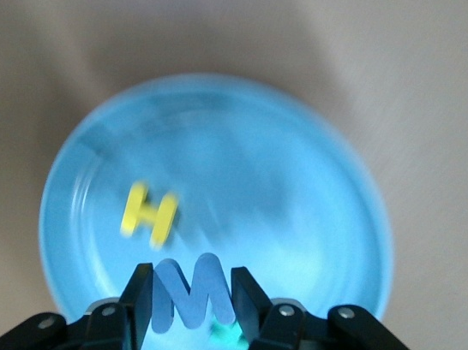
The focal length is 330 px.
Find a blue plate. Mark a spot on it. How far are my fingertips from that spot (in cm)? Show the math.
Where the fingertips would meet: at (195, 279), depth ≈ 16.4 cm
Blue plate: at (277, 195), depth ≈ 18.9 cm
Forward = object depth - fingertip depth = 18.9 - 16.4 = 2.5 cm
Right of the fingertips ≈ 4.5 cm
Down from the fingertips ≈ -3.9 cm
Straight-line distance = √(forward² + right² + down²) = √(2.5² + 4.5² + (-3.9)²) = 6.5 cm
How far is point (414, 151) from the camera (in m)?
0.173
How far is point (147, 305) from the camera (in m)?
0.142
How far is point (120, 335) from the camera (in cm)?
9.8
